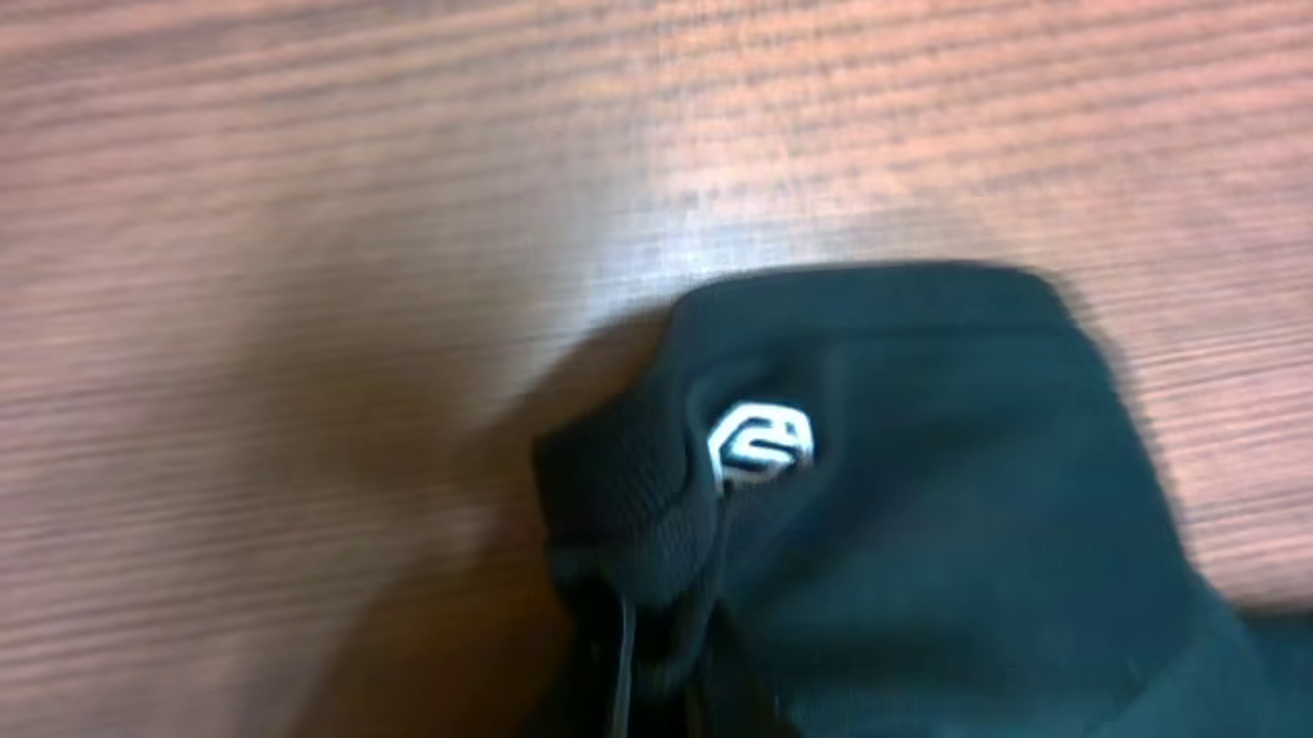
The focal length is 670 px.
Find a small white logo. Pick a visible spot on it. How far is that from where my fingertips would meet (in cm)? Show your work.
Where the fingertips would meet: pixel (652, 606), depth ~ 9.5 cm
Small white logo: pixel (760, 443), depth ~ 14.2 cm
Forward = object depth - fingertip depth = 14.2 - 9.5 = 4.7 cm
Right of the fingertips ~ 2.2 cm
Down from the fingertips ~ -1.8 cm
Straight-line distance = sqrt(forward**2 + right**2 + down**2) = sqrt(4.7**2 + 2.2**2 + (-1.8)**2) = 5.5 cm
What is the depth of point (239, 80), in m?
0.13
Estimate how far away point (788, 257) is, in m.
0.15
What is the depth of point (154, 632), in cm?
12.4
